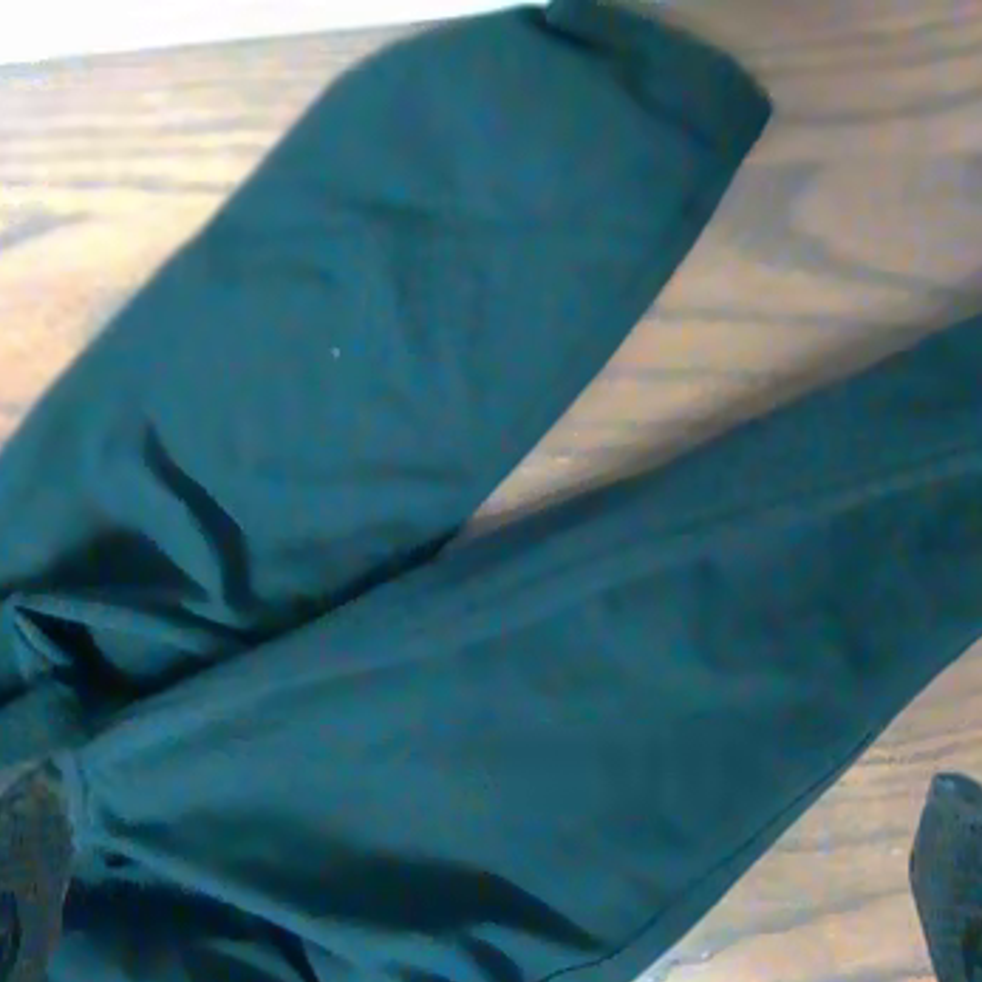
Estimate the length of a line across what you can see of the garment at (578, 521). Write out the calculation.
Real span ≈ 28.5 cm
Opposite edges: (269, 165), (816, 796)
Span in the image = √((816 - 269)² + (796 - 165)²) = 835 px
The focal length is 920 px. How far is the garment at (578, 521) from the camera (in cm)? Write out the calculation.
Distance from the camera = focal length · real span / span in the image = 920 · 28.5 / 835 = 31.4 cm
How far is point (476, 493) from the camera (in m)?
0.314
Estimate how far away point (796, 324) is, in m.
0.305
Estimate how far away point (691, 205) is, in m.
0.309
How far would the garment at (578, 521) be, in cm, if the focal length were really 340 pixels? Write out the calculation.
Distance from the camera = focal length · real span / span in the image = 340 · 28.5 / 835 = 11.6 cm
